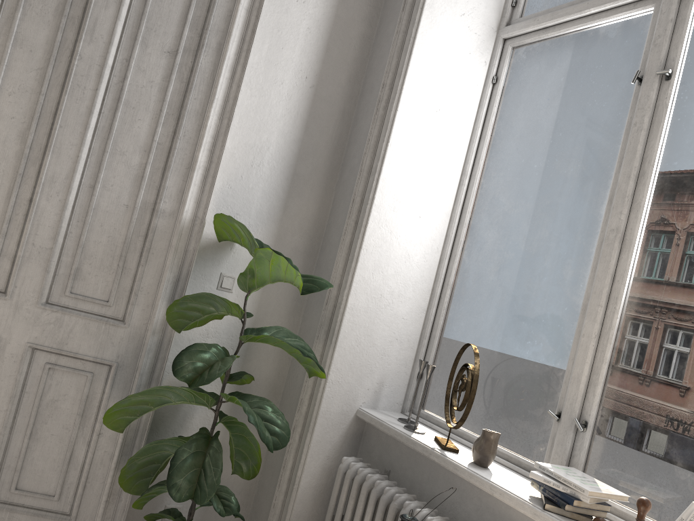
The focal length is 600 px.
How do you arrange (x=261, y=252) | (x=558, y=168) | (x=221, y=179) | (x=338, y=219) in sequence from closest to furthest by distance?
(x=261, y=252)
(x=558, y=168)
(x=221, y=179)
(x=338, y=219)

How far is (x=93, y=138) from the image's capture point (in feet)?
8.47

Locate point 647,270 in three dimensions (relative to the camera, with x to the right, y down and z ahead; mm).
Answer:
(1048, 16, 2096)

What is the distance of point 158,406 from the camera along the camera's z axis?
7.87 ft

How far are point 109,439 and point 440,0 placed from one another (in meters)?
2.46

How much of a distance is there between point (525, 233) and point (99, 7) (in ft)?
6.77

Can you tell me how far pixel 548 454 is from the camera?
2.22 m

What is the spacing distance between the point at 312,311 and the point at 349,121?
0.97m

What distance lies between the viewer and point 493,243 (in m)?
2.74

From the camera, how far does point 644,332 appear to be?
2053 mm

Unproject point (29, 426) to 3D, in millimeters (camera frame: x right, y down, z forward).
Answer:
(-1341, 678, 2538)

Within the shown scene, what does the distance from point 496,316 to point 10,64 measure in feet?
7.64

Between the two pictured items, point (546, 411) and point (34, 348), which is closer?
point (546, 411)

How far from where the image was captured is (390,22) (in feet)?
9.69

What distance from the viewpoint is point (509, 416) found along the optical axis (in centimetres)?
243

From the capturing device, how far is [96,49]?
2.57 metres

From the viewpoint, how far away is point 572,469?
6.70 feet

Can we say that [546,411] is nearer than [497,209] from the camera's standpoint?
Yes

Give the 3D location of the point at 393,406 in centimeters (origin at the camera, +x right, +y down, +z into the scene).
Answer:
(22, 67, 288)

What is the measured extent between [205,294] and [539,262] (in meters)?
1.39

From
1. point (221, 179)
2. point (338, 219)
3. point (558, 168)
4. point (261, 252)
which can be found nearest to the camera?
point (261, 252)

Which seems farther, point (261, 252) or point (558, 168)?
point (558, 168)

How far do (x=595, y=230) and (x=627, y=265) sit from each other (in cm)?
22
